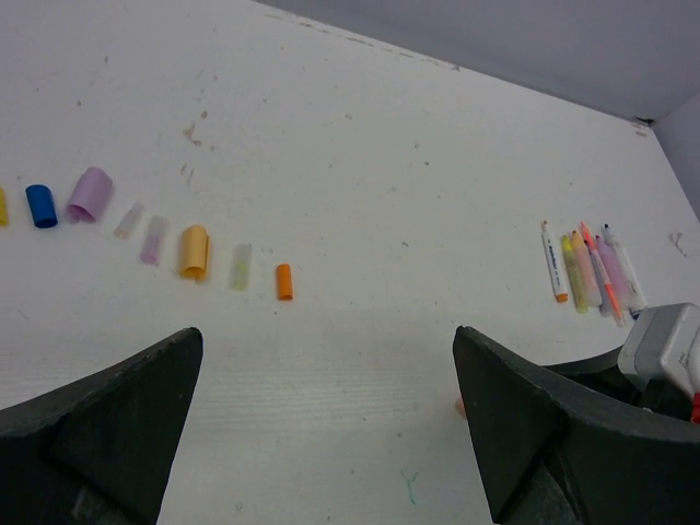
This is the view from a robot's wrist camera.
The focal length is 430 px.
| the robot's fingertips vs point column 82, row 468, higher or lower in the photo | higher |
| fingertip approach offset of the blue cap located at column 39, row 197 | 169 millimeters |
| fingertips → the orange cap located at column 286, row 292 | 222 millimeters |
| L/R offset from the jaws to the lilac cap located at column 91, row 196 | left by 195 millimeters |
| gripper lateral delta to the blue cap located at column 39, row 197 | left by 228 millimeters |
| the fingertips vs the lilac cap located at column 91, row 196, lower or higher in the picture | lower |
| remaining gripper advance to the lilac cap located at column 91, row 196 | 177 millimeters |
